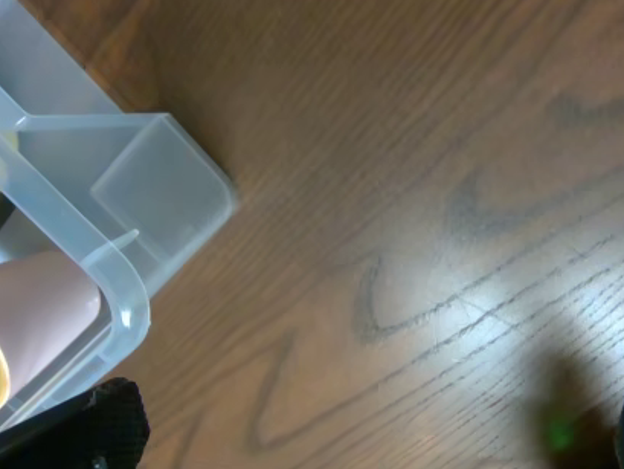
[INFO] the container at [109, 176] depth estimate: 0.300 meters
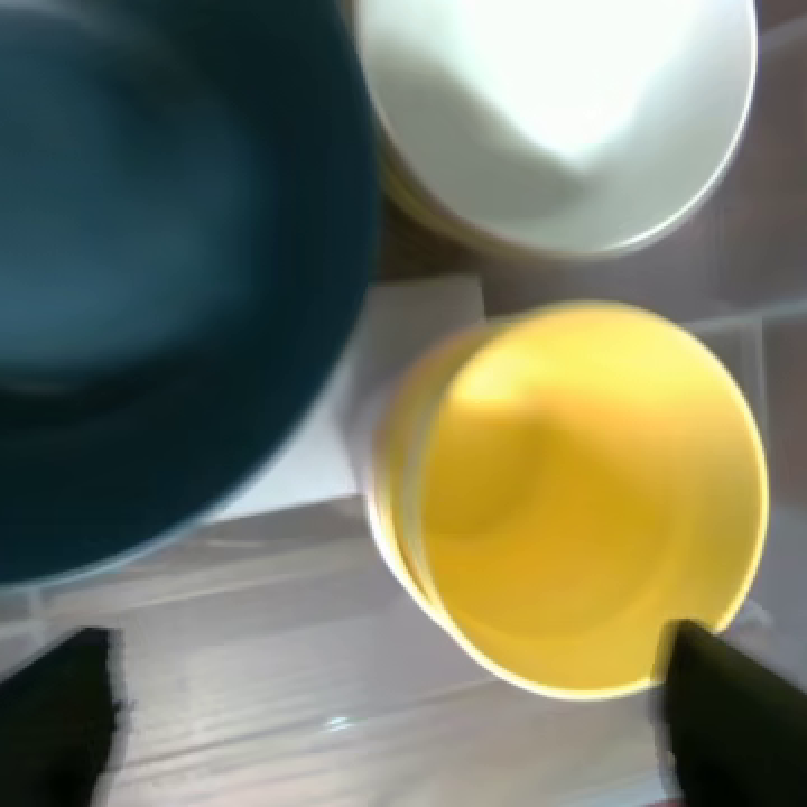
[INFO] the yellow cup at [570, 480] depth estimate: 0.213 meters
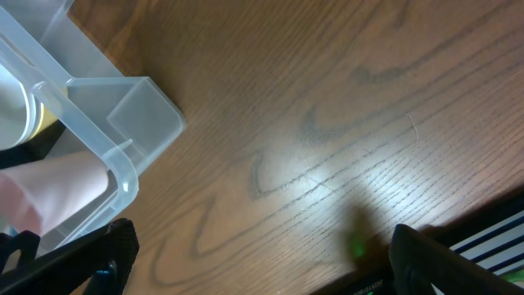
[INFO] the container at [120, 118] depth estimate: 0.304 meters
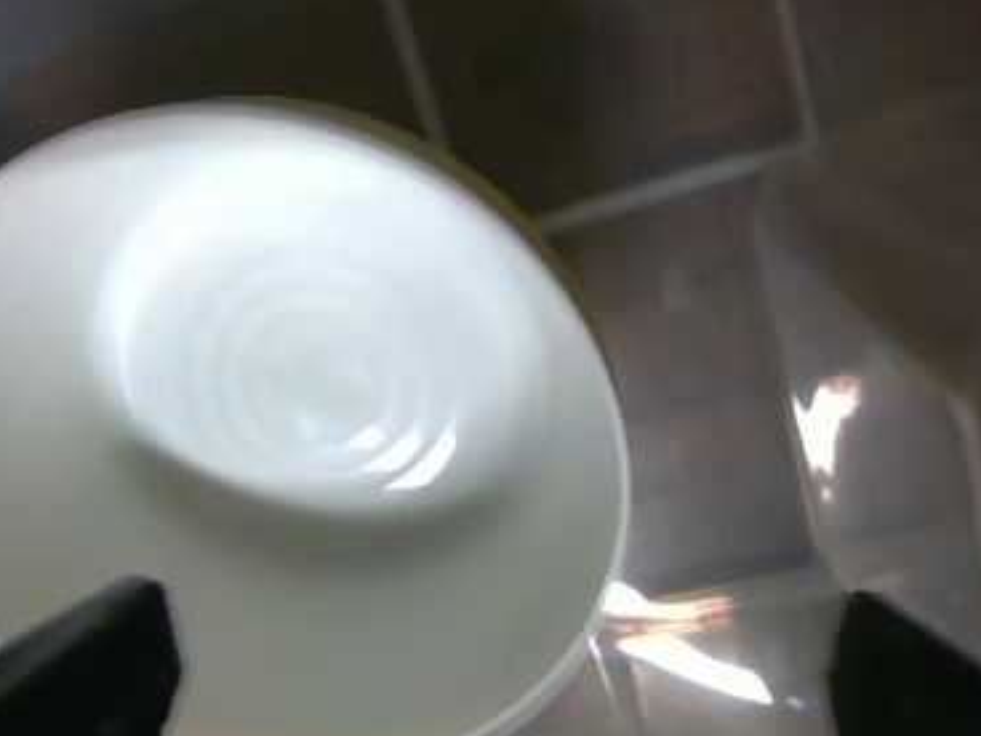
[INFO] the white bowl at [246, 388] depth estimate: 0.177 meters
